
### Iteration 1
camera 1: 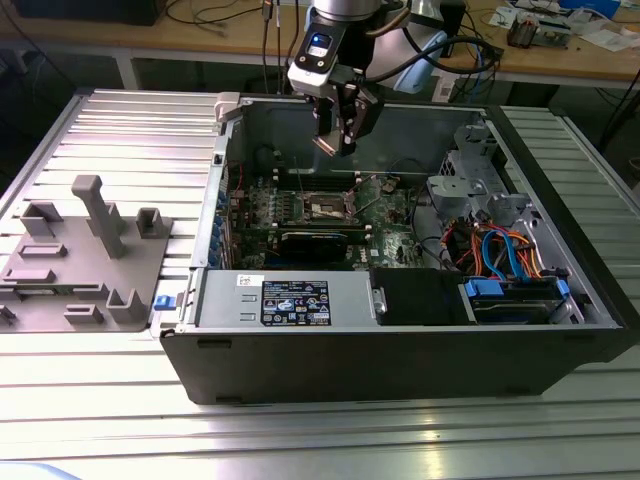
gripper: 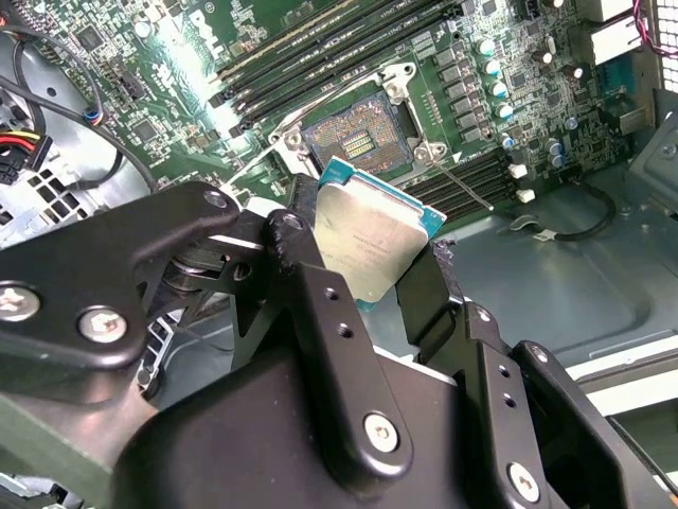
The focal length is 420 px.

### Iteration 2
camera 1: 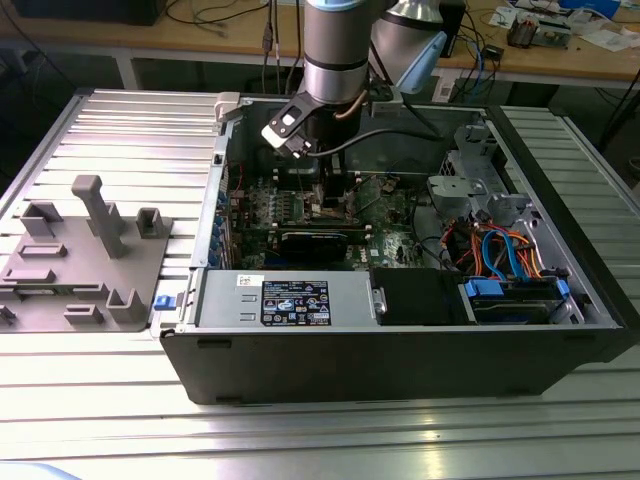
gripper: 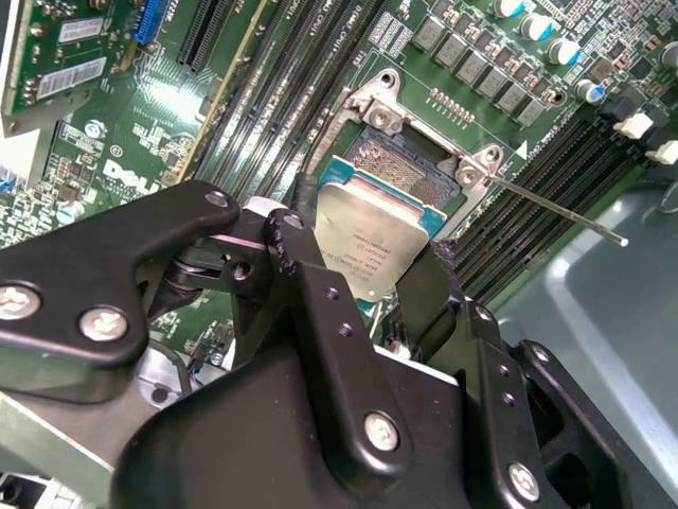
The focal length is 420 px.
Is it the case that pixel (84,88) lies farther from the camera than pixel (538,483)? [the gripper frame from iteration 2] Yes.
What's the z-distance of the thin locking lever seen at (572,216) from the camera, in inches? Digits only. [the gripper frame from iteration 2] 5.3
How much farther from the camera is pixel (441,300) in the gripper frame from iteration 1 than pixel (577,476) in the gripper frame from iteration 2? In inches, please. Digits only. 1.4
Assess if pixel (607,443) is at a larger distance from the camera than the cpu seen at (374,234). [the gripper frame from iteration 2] No.
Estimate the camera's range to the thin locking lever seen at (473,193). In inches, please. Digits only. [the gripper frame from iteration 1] 11.6
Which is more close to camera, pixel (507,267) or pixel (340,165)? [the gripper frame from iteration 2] pixel (340,165)
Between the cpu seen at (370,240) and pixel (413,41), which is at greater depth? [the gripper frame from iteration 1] pixel (413,41)
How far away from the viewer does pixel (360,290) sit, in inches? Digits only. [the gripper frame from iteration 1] 6.3
